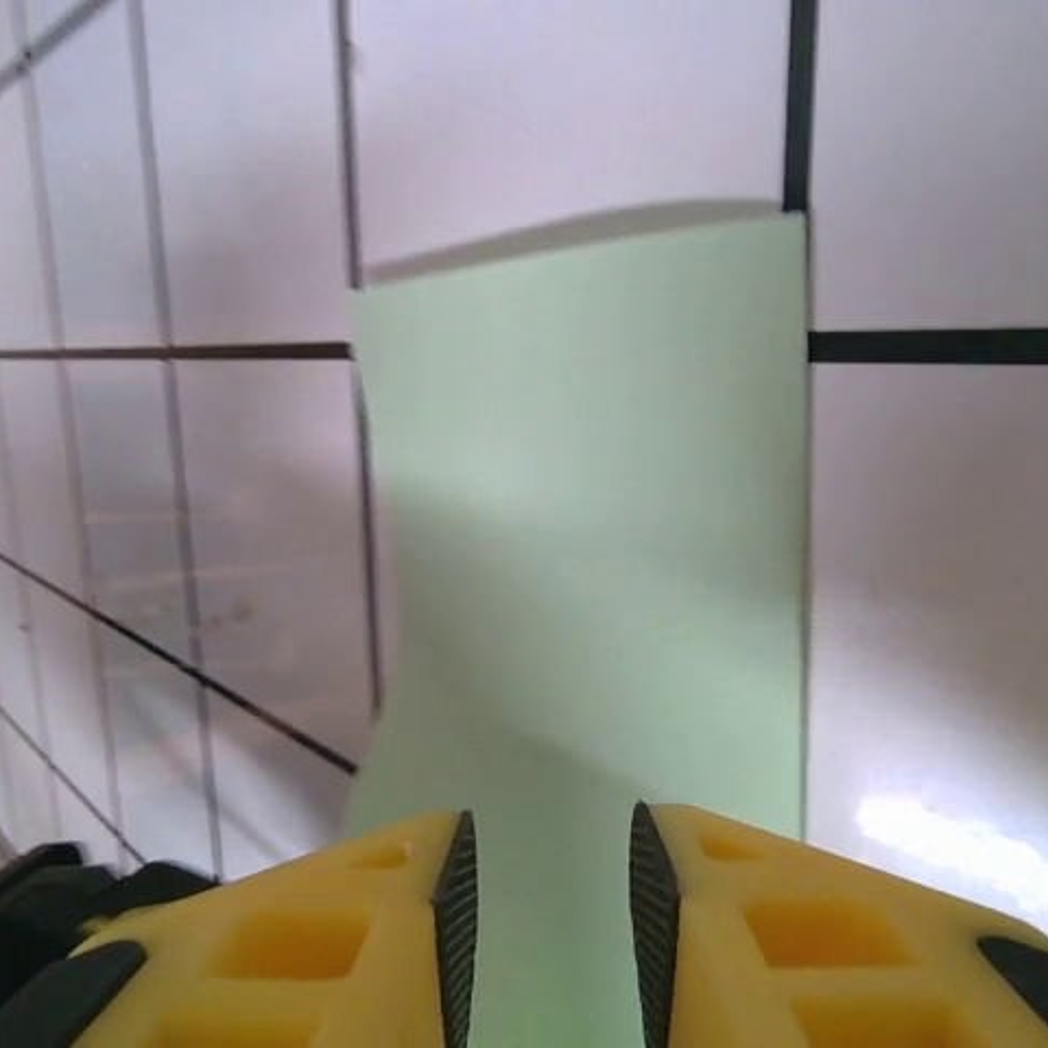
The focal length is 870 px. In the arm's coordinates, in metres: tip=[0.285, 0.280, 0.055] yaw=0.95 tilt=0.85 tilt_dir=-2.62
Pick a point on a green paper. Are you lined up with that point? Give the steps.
Green paper: pixel (588, 415)
Spot straight below the gripper: (776, 737)
Error right in the picture ~ -0.034 m
Error up in the picture ~ 0.046 m
Picture right, in the arm's axes = (cos(yaw), sin(yaw)) = (cos(0.95), sin(0.95)) = (0.582, 0.813)
Picture up, in the arm's axes = (-sin(yaw), cos(yaw)) = (-0.813, 0.582)
Move = error right * picture right + error up * picture up = -0.034 * (0.582, 0.813) + 0.046 * (-0.813, 0.582) = (-0.057, -0.001) m
Target = tip + move = (0.285, 0.280) + (-0.057, -0.001) = (0.228, 0.279) m
Distance to move = sqrt((-0.057)**2 + (-0.001)**2) = 0.057 m
Lined up (within 0.02 m)? 0.057 >= 0.02, so no
